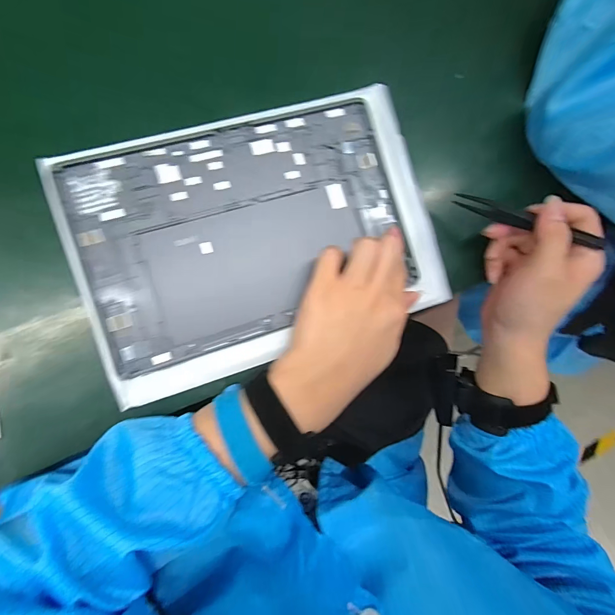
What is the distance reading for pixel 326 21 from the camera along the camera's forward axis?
360 millimetres

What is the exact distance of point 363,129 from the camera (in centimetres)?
30.0

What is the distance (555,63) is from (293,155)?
0.820 ft

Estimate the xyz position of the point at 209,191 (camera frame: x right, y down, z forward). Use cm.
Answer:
(-7.9, -9.4, 28.2)

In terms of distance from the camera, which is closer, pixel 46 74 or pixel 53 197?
pixel 53 197

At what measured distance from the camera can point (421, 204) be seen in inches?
12.05

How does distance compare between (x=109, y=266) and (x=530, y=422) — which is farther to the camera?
(x=530, y=422)

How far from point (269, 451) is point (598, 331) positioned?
1.805 feet

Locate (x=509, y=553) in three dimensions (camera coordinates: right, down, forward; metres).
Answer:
(0.173, 0.211, 0.302)

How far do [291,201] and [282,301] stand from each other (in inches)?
3.31

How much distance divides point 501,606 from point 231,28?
0.517 metres

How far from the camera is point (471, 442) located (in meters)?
0.335

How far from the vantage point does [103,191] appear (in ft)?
0.878

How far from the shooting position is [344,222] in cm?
30.1

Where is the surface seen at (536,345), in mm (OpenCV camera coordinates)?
(182, 30, 278)

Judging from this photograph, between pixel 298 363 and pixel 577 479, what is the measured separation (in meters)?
0.280

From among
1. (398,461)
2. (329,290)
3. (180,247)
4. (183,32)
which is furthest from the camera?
(398,461)

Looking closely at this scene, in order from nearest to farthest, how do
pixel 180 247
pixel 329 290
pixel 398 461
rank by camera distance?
pixel 329 290, pixel 180 247, pixel 398 461

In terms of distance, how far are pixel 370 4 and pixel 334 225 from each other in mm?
241

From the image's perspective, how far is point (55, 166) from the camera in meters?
0.260

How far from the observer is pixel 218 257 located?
284 mm

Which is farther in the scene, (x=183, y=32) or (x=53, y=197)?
(x=183, y=32)

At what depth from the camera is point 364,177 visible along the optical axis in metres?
0.305
